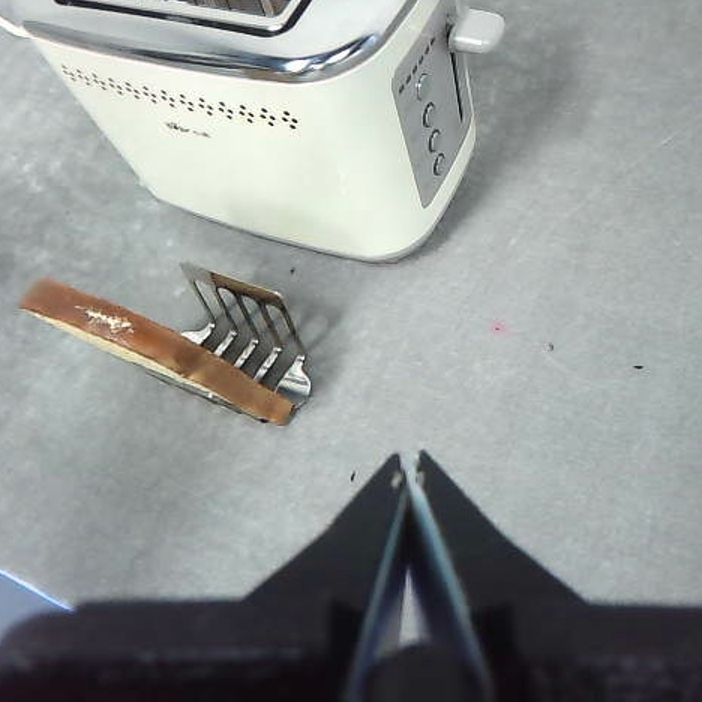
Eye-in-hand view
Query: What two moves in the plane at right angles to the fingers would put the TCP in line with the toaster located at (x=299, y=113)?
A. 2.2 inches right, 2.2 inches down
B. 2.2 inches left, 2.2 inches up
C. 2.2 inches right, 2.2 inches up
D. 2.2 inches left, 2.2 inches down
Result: B
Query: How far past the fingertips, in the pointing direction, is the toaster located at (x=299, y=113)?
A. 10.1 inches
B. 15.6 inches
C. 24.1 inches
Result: A
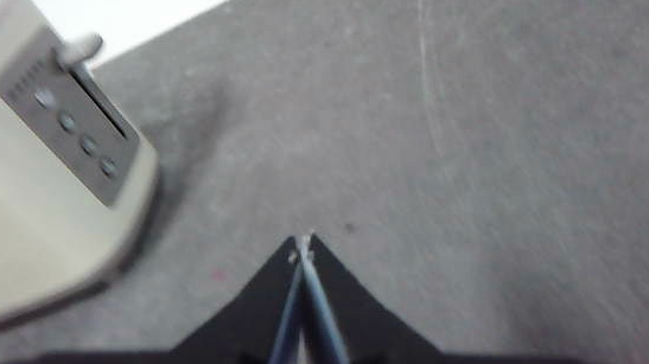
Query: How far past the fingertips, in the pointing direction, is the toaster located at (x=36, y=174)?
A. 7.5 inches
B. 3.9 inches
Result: A
